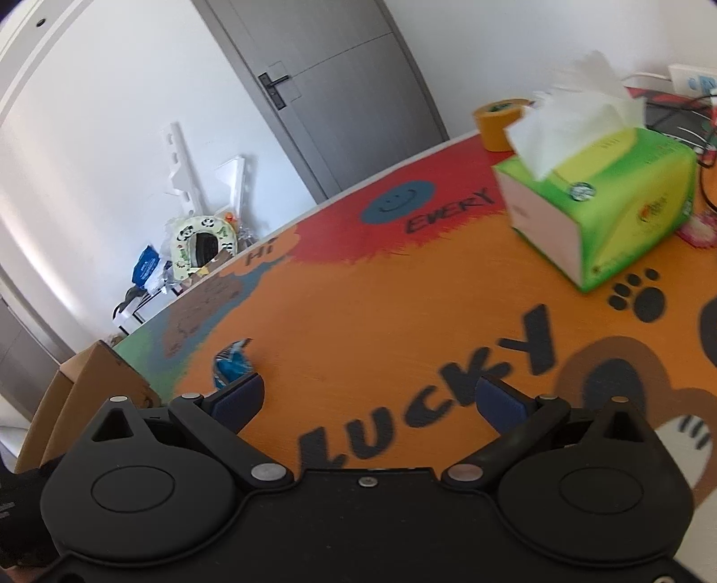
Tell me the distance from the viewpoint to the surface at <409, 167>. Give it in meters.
0.457 m, roughly.
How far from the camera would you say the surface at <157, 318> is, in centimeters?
The camera is 52.3 cm from the surface at <157, 318>.
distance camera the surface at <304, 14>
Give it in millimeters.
1268 mm, roughly.
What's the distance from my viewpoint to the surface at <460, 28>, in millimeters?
891 mm, roughly.
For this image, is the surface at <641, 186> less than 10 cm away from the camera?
no
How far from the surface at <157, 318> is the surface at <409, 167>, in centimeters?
About 50.1 cm apart.
